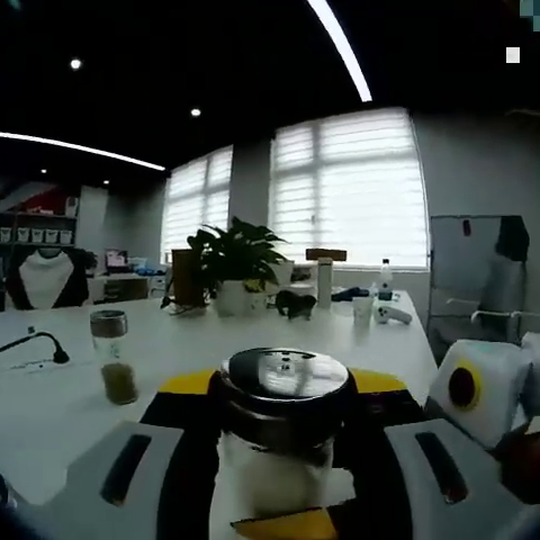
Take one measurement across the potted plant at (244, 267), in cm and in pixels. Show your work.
Physical size: about 30.4 cm
Edges: (218, 227), (261, 293)
Size in the image = sqrt((261 - 218)^2 + (293 - 227)^2) = 79 px
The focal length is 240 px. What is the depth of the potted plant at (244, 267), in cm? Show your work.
Distance = focal length * physical size / size in the image = 240 * 30.4 / 79 = 92.4 cm
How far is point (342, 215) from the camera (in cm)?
231.3
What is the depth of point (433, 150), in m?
1.765
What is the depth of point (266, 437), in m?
0.070
